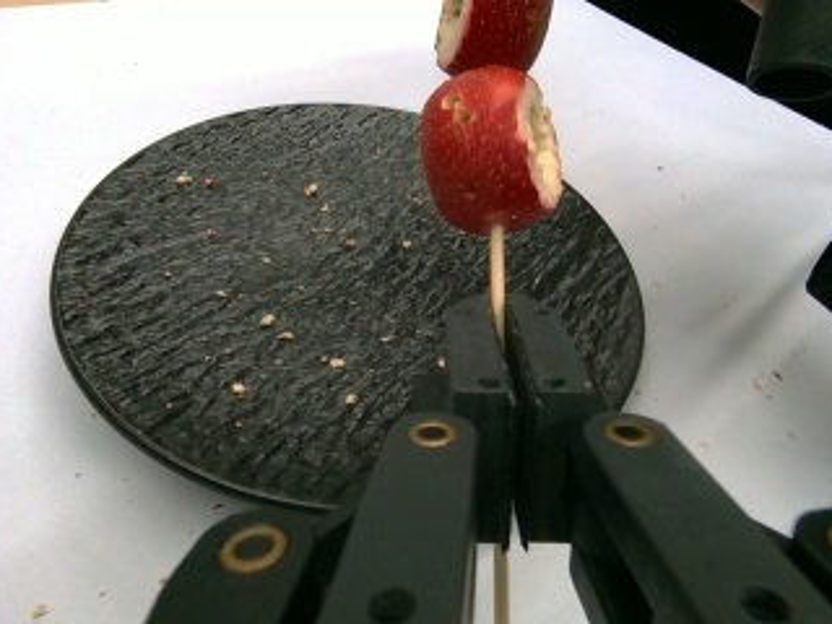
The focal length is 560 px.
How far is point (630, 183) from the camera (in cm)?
32.0
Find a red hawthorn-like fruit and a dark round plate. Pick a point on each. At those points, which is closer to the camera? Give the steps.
Red hawthorn-like fruit: pixel (487, 128), depth ≈ 8.9 cm
Dark round plate: pixel (300, 235), depth ≈ 22.8 cm
Compare the depths: 8.9 < 22.8
Closer to the camera: red hawthorn-like fruit
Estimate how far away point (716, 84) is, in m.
0.451
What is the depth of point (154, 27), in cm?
34.7
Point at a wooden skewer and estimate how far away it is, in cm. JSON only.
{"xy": [497, 321], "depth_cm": 9.9}
